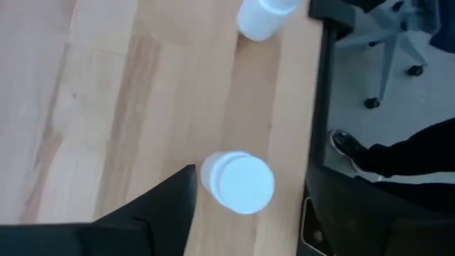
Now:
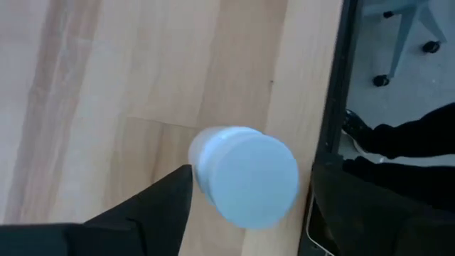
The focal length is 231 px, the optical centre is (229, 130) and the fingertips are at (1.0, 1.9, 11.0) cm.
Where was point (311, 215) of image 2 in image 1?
[305, 224]
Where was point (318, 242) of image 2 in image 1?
[312, 244]
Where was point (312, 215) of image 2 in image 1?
[305, 222]
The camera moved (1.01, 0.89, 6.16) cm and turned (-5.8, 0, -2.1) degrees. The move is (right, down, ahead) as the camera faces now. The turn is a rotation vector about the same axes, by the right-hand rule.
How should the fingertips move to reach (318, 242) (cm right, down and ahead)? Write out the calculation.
In image 1: (312, 244)
Lens distortion: small
Corrected for the turn = (312, 244) rotated by (5.8, 0, 2.1) degrees = (305, 219)
Shift in y = 219 - 242 = -23 px
Pixels from centre = 219 - 130 = 89 px
Depth = (focal length * move down - pixels from centre * move ahead) / shift = (231 * 0.89 - 89 * 6.16) / (-23) = (205.59 - 548.24) / (-23) = -342.65 / (-23) = 14.9 cm
Right of the camera = (x - centre x) * depth / focal length = (318 - 229) * 14.9 / 231 = 5.7 cm
Down from the camera = (y - centre y) * depth / focal length = (242 - 130) * 14.9 / 231 = 7.2 cm
From the fingertips = (right, down, depth) - fingertips = (5.7, 7.2, 14.9) - (1.0, 1.9, 11.0) = (4.7, 5.3, 3.9) cm
If I closed now, would that point be between the fingertips? no
